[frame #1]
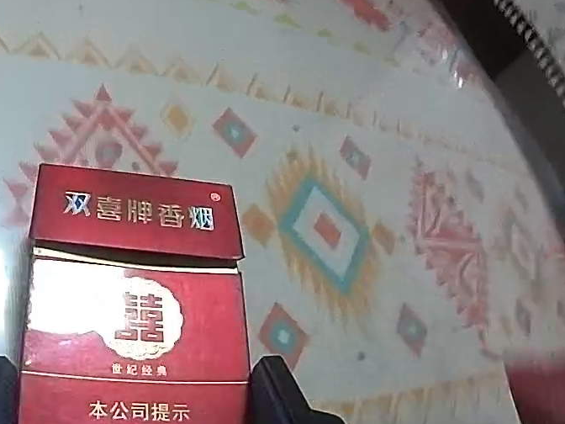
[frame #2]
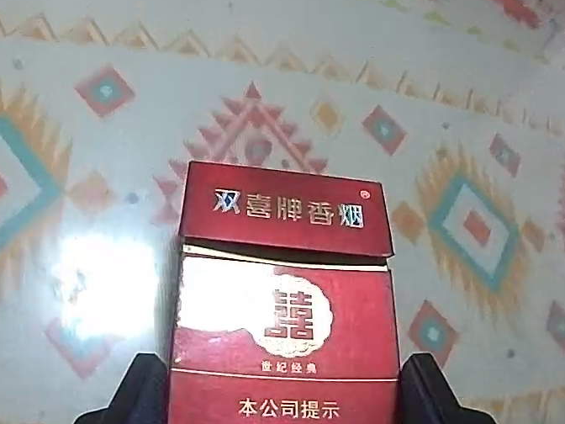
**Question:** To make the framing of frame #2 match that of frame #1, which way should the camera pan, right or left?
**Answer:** Right

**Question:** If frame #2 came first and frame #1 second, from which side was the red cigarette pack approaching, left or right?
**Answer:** Right

